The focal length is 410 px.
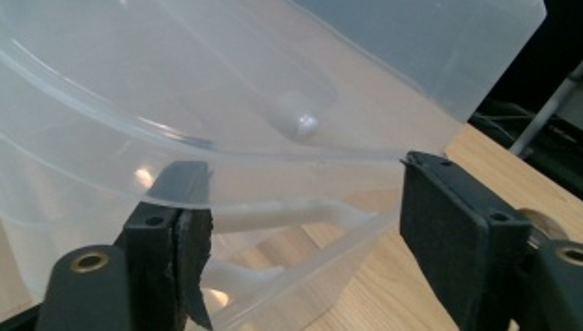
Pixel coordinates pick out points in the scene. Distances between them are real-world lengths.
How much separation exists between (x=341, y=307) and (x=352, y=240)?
4.21 inches

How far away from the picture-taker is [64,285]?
0.195 feet

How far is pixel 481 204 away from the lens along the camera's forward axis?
0.077 metres

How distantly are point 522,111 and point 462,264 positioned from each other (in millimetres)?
2126

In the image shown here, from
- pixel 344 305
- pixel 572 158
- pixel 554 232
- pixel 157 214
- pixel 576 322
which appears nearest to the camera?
pixel 576 322

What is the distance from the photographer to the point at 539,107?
188.2cm

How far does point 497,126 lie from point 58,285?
6.521ft

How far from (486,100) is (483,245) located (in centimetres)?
211.0

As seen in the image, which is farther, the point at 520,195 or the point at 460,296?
the point at 520,195

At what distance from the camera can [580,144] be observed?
178.7 centimetres

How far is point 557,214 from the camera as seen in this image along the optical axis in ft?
1.245

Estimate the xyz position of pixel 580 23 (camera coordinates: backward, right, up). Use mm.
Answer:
(-1595, 1116, 552)

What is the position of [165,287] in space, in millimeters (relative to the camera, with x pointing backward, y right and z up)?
(-72, -23, -22)

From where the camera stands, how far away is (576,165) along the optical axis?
67.59 inches

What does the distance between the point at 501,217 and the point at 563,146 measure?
2.072 metres

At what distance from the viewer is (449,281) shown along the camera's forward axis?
0.082 metres

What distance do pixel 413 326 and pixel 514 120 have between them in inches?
73.17

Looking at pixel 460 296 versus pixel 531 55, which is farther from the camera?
pixel 531 55

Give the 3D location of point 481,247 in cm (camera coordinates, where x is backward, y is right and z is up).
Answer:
(-7.2, 3.3, -1.4)

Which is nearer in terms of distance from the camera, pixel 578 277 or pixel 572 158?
pixel 578 277

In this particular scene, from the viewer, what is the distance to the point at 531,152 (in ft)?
5.515

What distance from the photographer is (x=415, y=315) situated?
0.265m

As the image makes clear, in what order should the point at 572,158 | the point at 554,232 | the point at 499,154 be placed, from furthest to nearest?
the point at 572,158 → the point at 499,154 → the point at 554,232
